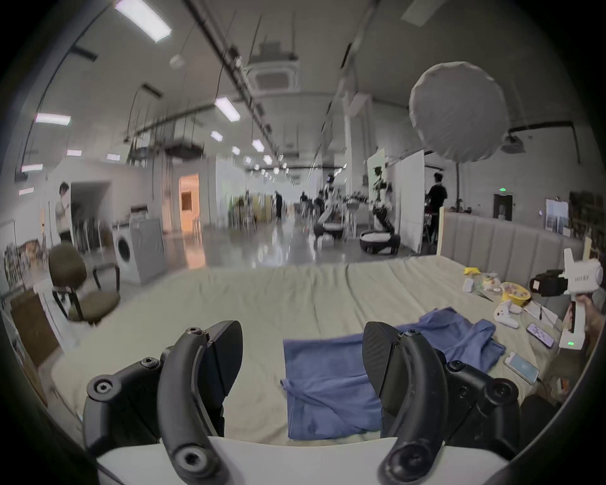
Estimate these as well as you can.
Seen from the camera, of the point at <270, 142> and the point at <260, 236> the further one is the point at <270, 142>.
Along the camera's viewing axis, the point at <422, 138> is 104.6 centimeters out.
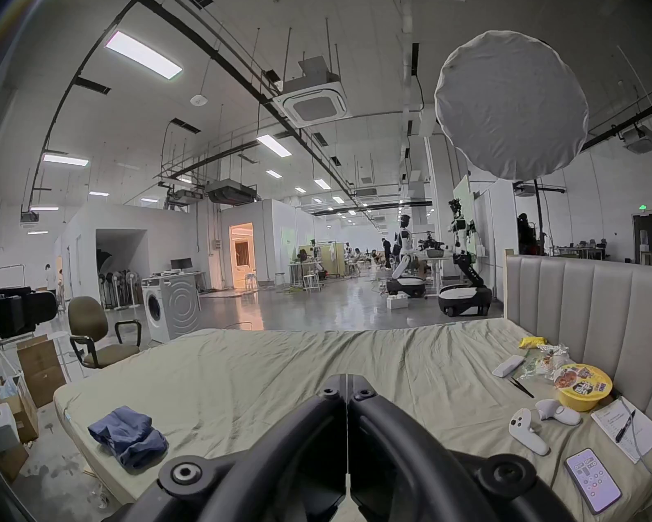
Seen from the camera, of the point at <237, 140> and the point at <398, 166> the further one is the point at <398, 166>.
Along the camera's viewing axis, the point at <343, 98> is 302.9 centimeters out.
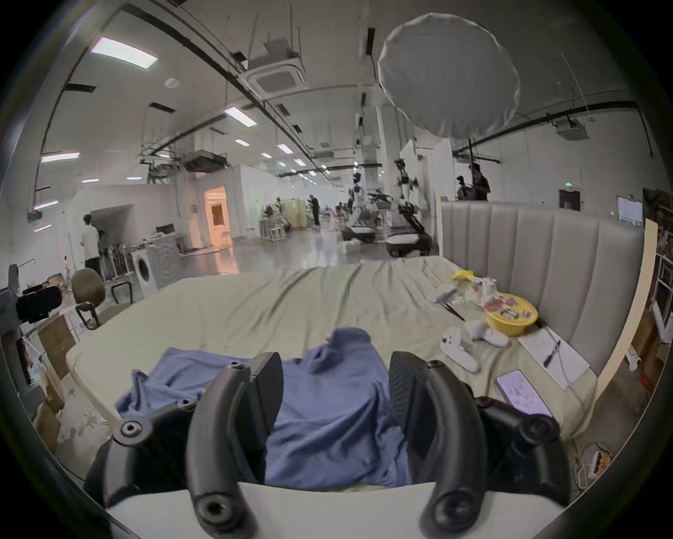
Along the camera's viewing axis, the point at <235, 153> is 642.5 centimeters out.
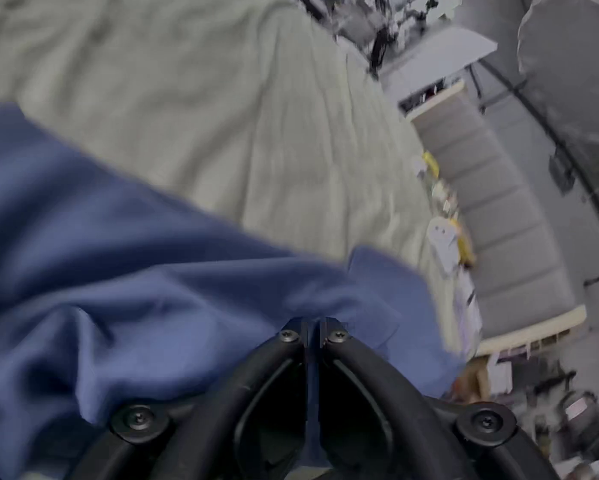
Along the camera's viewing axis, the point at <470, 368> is 151.1 centimeters out.
